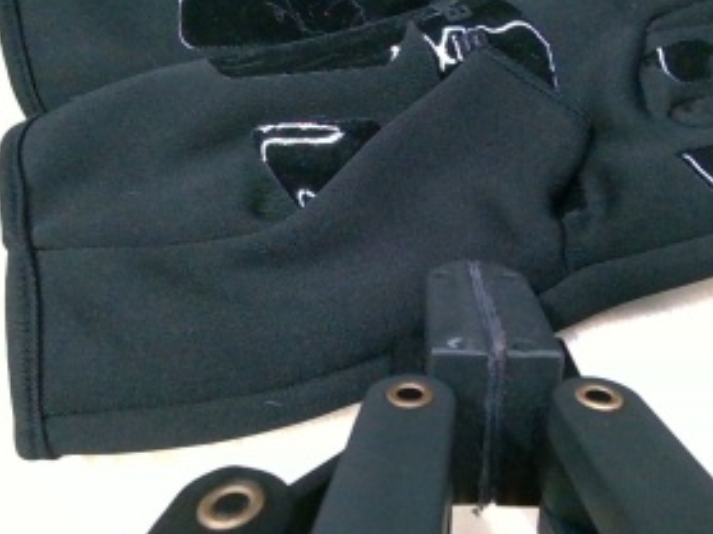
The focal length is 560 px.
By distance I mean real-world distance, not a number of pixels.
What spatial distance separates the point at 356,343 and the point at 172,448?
0.04m

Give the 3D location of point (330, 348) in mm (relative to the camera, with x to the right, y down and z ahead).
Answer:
(-5, 16, 110)

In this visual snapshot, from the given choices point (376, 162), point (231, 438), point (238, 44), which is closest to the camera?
point (231, 438)

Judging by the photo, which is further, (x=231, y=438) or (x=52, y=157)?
(x=52, y=157)

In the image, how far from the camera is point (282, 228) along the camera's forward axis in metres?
0.12

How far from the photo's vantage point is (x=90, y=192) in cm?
13.6

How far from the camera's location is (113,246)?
0.407 feet

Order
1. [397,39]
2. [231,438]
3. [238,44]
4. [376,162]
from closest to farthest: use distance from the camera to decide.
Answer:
[231,438] → [376,162] → [397,39] → [238,44]

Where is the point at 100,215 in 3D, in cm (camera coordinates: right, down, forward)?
(-5.6, -1.1, 12.9)

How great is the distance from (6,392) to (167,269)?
4.0 centimetres

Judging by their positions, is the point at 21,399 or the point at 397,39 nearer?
the point at 21,399

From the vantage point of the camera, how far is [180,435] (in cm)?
10.5

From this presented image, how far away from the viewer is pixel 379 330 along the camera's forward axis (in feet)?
0.36

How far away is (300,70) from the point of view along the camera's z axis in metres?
0.15

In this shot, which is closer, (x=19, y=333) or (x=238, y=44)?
(x=19, y=333)

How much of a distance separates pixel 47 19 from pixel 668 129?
190 mm

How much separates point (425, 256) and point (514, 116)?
0.139 ft

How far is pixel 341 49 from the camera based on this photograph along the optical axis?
150 millimetres

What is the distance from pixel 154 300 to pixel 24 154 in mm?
51

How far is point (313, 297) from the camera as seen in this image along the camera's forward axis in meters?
0.11

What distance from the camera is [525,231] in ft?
0.40

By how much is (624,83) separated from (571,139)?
0.02 metres

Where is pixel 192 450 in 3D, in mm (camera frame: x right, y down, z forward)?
(-29, 33, 104)
